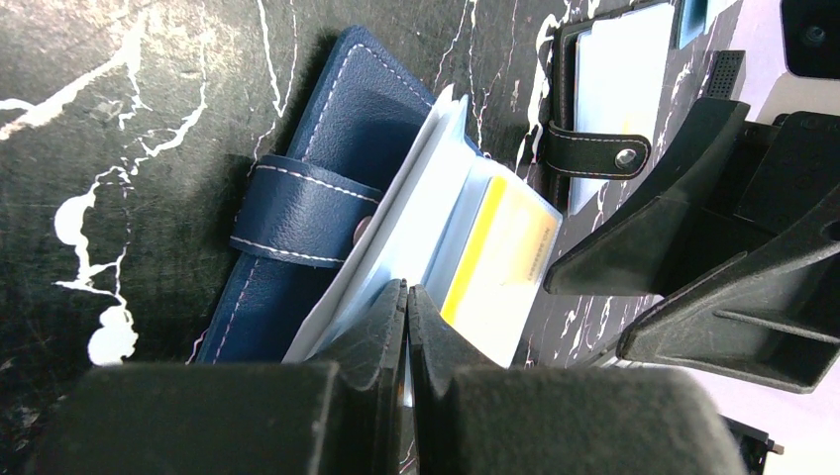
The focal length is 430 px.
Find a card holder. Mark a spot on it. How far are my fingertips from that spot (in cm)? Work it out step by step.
Where the fingertips would meet: at (405, 292), depth ~ 14.9 cm
Card holder: at (347, 128), depth ~ 11.4 cm
Forward = object depth - fingertip depth = 11.4 - 14.9 = -3.5 cm
Right of the fingertips ~ -1.5 cm
Down from the fingertips ~ -4.8 cm
Distance = sqrt(forward**2 + right**2 + down**2) = sqrt((-3.5)**2 + (-1.5)**2 + (-4.8)**2) = 6.1 cm
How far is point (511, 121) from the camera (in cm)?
18.5
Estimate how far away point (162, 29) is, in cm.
7.9
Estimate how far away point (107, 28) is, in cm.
7.3
